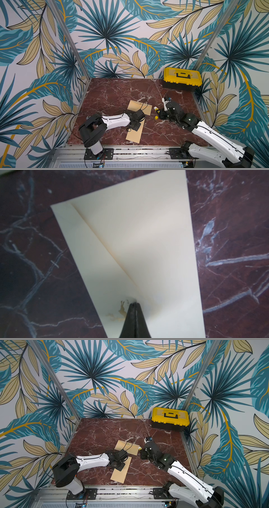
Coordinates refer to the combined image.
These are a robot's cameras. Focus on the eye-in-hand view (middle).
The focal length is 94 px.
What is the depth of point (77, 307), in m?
0.101
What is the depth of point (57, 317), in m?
0.103
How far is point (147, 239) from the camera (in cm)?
8.5
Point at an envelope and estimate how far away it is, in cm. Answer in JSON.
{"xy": [145, 235], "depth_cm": 8.4}
